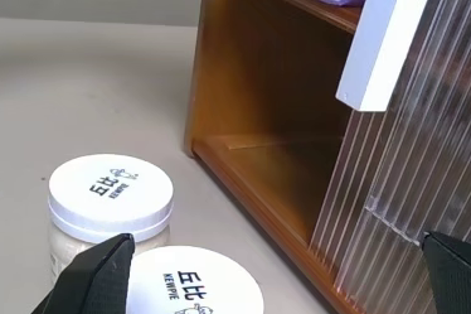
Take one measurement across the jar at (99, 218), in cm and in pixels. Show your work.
Actual size ~ 4.9 cm
Edges: (51, 218), (169, 218)
Size in the image = 169 - 51 = 118 px
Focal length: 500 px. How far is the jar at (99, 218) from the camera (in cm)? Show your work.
Depth = focal length * actual size / size in the image = 500 * 4.9 / 118 = 20.8 cm
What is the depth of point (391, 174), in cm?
24.7
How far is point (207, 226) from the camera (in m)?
0.358
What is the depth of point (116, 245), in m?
0.101
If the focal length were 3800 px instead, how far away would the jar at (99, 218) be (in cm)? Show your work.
Depth = focal length * actual size / size in the image = 3800 * 4.9 / 118 = 157.8 cm
